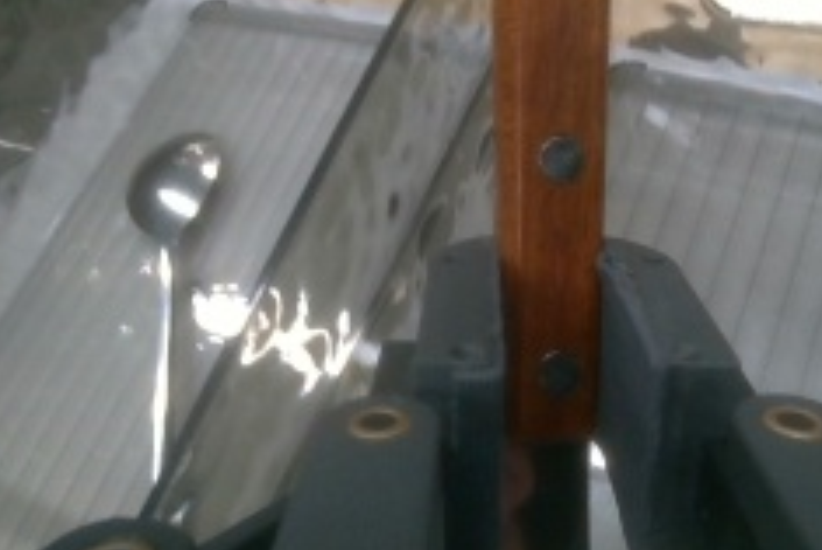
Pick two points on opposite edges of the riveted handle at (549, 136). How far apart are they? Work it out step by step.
True span ≈ 1.1 cm
Endpoints: (498, 136), (603, 136)
Apparent span = 603 - 498 = 105 px
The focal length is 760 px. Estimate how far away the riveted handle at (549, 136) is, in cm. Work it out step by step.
Distance from the camera = focal length * true span / apparent span = 760 * 1.1 / 105 = 8.0 cm
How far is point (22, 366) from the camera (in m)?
0.267
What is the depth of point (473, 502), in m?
0.071
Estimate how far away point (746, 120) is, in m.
0.253
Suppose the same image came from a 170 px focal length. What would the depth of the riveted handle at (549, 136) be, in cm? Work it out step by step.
Distance from the camera = focal length * true span / apparent span = 170 * 1.1 / 105 = 1.8 cm
